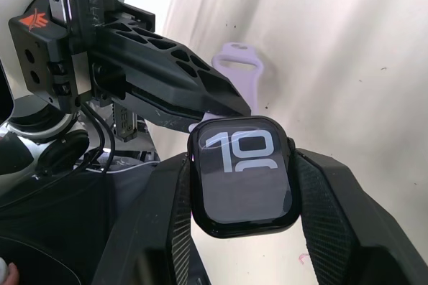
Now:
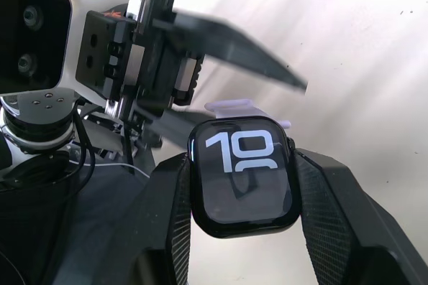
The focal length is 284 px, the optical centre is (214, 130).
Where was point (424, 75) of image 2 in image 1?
[355, 2]
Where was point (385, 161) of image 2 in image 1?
[334, 101]
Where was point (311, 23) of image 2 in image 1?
out of view
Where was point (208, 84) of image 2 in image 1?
hidden
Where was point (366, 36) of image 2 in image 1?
out of view
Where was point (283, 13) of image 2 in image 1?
out of view
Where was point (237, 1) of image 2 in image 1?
out of view
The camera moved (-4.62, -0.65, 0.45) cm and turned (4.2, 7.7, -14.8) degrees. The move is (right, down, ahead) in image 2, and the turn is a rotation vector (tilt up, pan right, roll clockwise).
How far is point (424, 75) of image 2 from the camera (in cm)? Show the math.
In image 1: (355, 2)
Lens distortion: small
Without the rotation = (355, 2) rotated by (-4.2, -7.7, 14.8) degrees = (330, 65)
Shift in x = 330 − 424 = -94 px
Pixels from centre = 330 − 214 = 116 px
Depth = (focal length × move right − pixels from centre × move ahead) / shift = (284 × (-4.62) − 116 × 0.45) / (-94) = (-1312.08 − 52.2) / (-94) = -1364.28 / (-94) = 14.5 cm
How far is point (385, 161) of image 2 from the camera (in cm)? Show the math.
In image 1: (334, 101)
Lens distortion: small
Without the rotation = (334, 101) rotated by (-4.2, -7.7, 14.8) degrees = (292, 148)
Shift in x = 292 − 385 = -93 px
Pixels from centre = 292 − 214 = 78 px
Depth = (focal length × move right − pixels from centre × move ahead) / shift = (284 × (-4.62) − 78 × 0.45) / (-93) = (-1312.08 − 35.1) / (-93) = -1347.18 / (-93) = 14.5 cm
